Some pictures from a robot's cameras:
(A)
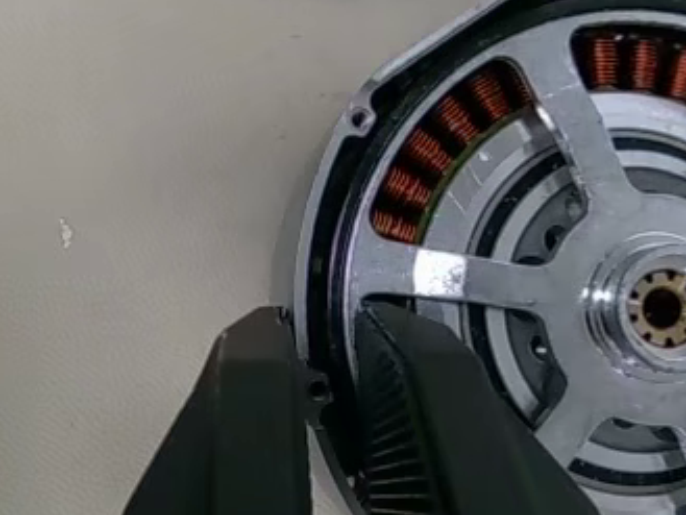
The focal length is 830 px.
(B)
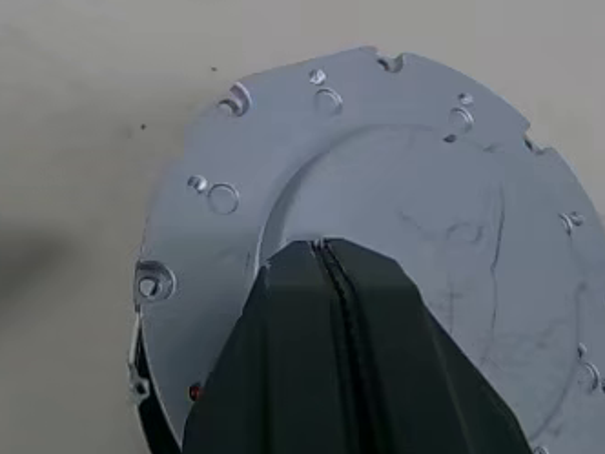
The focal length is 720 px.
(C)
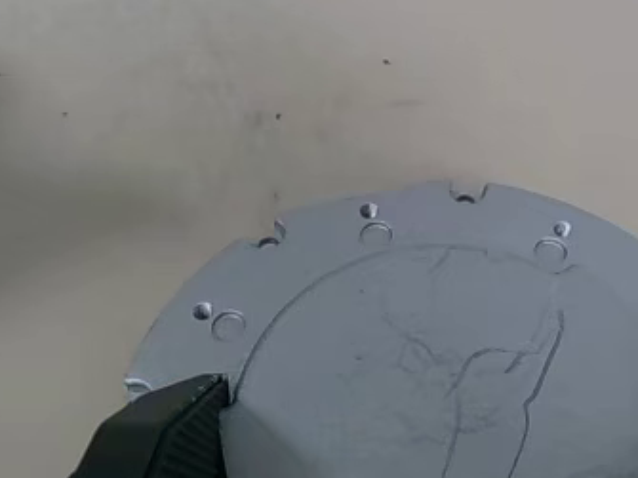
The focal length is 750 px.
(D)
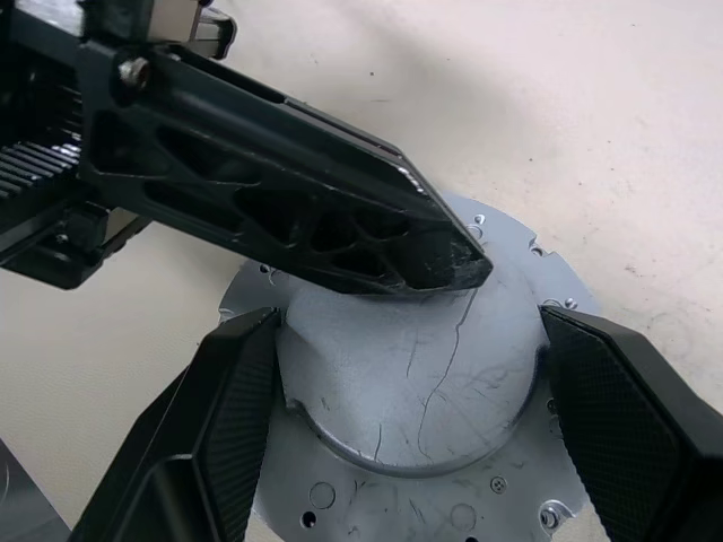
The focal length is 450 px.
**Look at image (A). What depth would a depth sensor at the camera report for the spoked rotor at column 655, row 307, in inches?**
About 4.0in.

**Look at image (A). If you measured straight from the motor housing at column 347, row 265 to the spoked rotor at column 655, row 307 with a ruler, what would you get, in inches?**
About 1.4in.

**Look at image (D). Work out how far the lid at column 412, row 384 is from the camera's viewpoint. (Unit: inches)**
About 3.5in.

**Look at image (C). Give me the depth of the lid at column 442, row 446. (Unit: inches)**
About 3.5in.

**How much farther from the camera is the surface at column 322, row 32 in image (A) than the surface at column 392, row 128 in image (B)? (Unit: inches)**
0.8in.

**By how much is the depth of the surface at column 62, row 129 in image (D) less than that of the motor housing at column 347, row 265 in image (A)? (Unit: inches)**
1.3in.

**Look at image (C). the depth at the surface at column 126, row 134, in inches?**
About 7.3in.

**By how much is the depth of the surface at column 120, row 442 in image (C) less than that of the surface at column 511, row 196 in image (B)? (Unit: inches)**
1.9in.

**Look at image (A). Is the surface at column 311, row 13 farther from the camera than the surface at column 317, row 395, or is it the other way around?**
The surface at column 311, row 13.

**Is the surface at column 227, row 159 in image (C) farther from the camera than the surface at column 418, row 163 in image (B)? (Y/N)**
Y.

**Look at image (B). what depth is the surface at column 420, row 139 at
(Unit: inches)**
About 4.6in.

